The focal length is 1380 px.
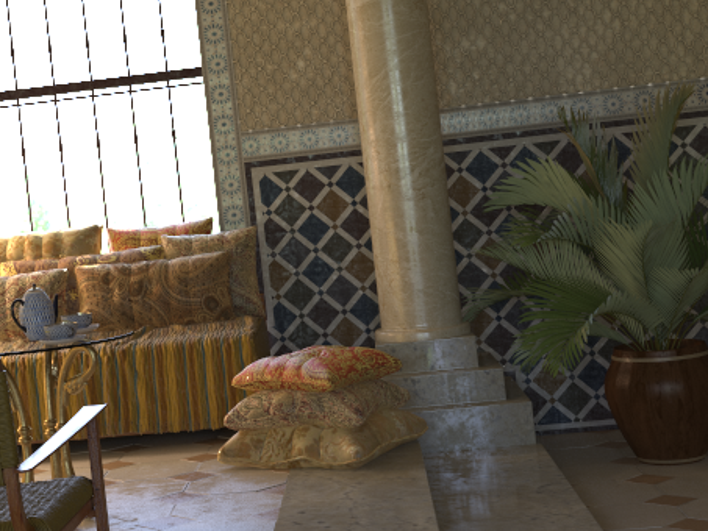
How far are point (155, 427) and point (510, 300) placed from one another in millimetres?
2967

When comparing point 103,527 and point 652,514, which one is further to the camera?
point 652,514

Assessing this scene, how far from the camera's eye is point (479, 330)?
35.4ft

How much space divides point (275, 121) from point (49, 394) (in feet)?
12.1

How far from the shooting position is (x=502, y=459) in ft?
29.8

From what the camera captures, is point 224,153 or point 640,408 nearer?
point 640,408

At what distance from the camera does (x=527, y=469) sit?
8725 millimetres

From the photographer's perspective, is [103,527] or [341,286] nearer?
[103,527]

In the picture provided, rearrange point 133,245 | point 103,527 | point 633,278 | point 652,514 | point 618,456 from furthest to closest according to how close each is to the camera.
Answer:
point 133,245 > point 618,456 > point 633,278 > point 652,514 > point 103,527

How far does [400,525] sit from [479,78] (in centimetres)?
477

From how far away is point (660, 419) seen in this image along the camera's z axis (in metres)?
9.21

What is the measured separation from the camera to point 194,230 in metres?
10.6

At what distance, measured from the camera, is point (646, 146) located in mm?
9356

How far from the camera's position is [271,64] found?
1068 centimetres

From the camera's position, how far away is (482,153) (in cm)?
1070

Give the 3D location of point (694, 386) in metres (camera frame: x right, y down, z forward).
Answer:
(2.14, 0.76, 9.18)

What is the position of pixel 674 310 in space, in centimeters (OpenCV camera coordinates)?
(204, 28, 927)

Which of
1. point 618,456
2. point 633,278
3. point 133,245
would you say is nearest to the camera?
point 633,278

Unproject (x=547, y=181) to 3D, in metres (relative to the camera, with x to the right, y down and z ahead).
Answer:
(1.29, -0.57, 9.57)

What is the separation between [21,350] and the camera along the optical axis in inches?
279

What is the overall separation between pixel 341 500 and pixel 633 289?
2.77 m

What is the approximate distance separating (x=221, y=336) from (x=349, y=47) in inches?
102

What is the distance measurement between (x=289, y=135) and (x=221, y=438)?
2459 millimetres
